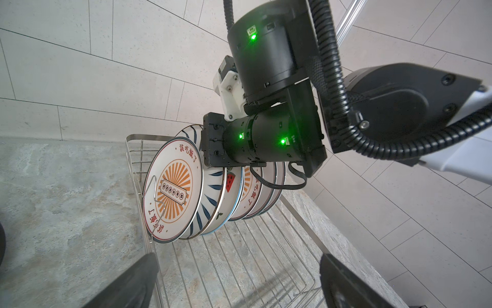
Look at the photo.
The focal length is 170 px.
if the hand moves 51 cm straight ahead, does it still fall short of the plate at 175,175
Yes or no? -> No.
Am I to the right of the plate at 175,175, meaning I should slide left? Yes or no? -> Yes.
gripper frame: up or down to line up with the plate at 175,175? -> Down.
